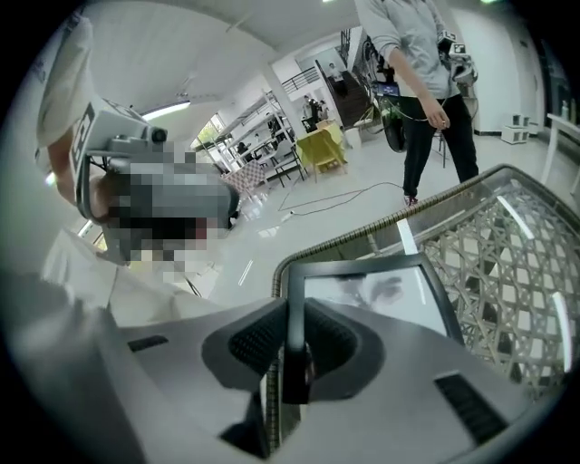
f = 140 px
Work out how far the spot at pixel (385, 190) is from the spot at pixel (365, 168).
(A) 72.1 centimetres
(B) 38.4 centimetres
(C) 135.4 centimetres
A
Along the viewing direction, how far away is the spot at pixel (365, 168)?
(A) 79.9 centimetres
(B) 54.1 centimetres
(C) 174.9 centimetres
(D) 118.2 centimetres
C
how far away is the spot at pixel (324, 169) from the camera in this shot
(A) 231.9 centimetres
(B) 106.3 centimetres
A
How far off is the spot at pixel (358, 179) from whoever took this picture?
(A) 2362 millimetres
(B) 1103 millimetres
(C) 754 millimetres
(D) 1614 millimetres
D
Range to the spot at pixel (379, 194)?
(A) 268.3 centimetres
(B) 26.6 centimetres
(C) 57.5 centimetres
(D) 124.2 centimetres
D
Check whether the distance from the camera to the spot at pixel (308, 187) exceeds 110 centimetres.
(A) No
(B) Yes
B
